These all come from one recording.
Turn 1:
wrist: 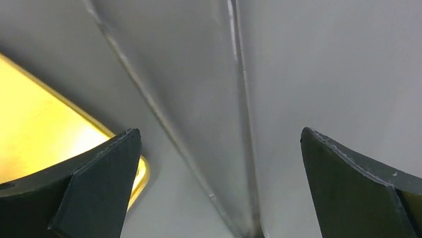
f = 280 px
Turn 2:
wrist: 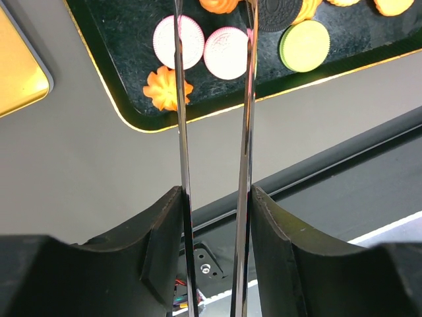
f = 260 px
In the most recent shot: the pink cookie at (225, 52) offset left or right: right by 0.8 cm
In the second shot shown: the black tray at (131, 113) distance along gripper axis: 11.2 cm
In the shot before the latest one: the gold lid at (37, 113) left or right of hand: left
